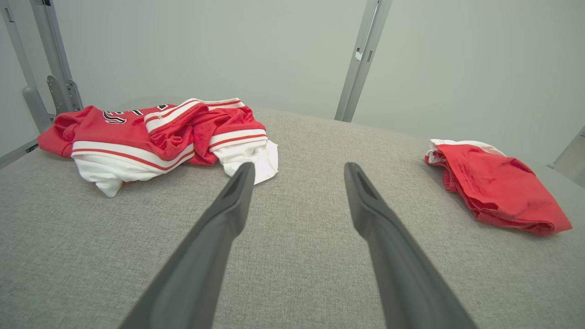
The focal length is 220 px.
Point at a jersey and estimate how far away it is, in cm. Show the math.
Location: (137, 132)
Opposite edges: (57, 154), (269, 139)
Apparent span = √((269 − 57)² + (154 − 139)²) = 213 px
Physical span ≈ 26.1 cm
Depth = focal length × physical span / apparent span = 220 × 26.1 / 213 = 27.0 cm
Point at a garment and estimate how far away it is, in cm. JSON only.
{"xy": [498, 187], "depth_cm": 29.7}
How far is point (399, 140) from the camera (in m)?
0.465
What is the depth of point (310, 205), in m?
0.258
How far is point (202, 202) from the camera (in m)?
0.237
